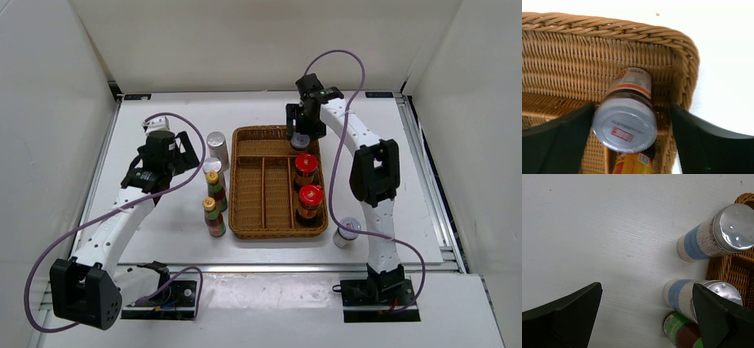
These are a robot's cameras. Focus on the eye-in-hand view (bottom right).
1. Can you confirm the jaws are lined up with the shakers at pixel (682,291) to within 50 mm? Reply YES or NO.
NO
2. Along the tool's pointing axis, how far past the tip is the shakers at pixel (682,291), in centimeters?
3.8
